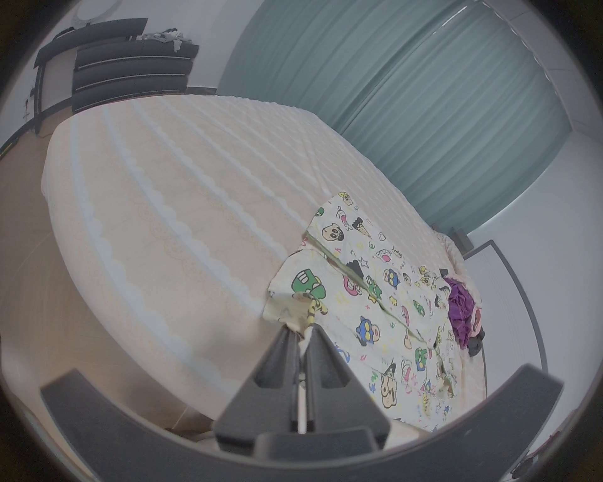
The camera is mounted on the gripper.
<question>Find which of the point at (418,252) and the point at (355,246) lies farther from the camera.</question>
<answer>the point at (418,252)</answer>
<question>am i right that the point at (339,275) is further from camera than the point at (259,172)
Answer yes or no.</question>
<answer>no</answer>
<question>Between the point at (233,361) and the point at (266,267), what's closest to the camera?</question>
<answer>the point at (233,361)</answer>
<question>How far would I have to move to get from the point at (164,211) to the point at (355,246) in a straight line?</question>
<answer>31.3 centimetres</answer>
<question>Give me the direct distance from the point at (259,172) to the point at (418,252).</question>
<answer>65.6 centimetres</answer>
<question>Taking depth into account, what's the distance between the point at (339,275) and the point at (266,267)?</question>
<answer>11.0 centimetres</answer>
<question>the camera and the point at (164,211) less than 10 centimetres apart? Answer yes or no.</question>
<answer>no</answer>
